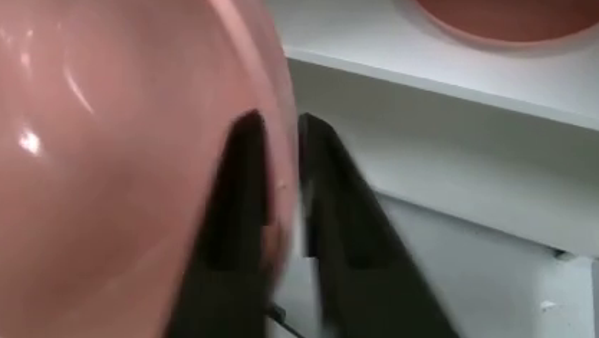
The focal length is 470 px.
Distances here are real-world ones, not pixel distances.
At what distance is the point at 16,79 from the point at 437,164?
52.1 centimetres

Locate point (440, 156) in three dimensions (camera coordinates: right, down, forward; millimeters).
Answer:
(173, -16, 604)

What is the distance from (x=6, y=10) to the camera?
149 millimetres

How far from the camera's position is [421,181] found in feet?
1.977

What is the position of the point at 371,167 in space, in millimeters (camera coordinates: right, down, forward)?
(91, -2, 620)

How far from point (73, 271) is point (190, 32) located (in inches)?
3.77

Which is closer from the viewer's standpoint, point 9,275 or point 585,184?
point 9,275

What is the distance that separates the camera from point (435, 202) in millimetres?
596

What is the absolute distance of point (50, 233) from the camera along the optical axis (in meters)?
0.167

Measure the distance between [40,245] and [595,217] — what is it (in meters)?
0.577

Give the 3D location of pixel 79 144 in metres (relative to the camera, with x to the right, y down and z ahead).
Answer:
(-0.084, -0.009, 0.170)

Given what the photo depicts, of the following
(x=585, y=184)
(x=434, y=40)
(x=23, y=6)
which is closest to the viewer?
(x=23, y=6)

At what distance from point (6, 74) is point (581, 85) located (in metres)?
0.340

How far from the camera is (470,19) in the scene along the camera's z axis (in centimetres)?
34.2

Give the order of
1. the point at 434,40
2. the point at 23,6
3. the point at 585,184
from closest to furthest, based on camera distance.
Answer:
the point at 23,6 < the point at 434,40 < the point at 585,184

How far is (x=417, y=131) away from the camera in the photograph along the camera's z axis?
2.015ft

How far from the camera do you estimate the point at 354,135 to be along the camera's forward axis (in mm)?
629

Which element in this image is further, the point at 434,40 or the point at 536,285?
the point at 536,285

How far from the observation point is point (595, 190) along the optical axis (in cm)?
56.2

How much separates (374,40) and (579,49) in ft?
0.448

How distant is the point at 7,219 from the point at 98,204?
0.032m

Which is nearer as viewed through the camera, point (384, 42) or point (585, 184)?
point (384, 42)

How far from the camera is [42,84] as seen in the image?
0.163 metres
